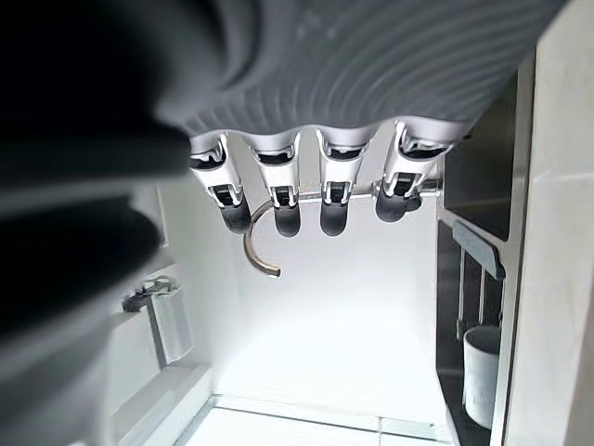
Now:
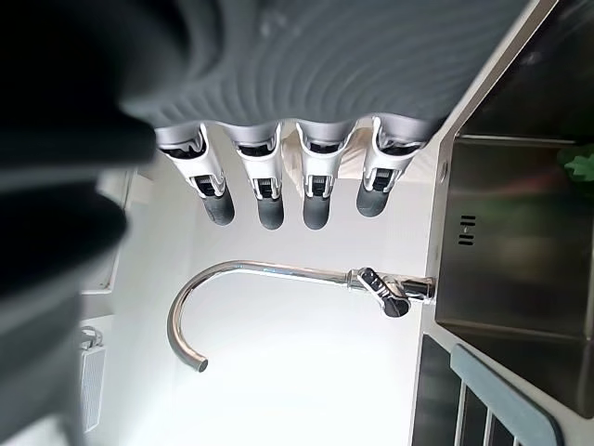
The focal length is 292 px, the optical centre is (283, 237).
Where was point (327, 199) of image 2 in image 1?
moved
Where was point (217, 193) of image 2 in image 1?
moved
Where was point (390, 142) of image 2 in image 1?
on the gripper
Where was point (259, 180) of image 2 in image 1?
moved
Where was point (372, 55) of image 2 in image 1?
moved
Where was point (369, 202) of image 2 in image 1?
moved
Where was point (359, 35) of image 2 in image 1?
moved
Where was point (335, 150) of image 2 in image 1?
on the gripper
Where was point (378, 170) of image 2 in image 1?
moved
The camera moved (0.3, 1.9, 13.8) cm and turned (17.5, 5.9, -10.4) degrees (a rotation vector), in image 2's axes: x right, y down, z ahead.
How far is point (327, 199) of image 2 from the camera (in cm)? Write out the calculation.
In image 1: it moved, so can't triangulate
Depth ≈ 16.2 cm
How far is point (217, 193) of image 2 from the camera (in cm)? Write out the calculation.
In image 1: it moved, so can't triangulate
Depth ≈ 18.4 cm
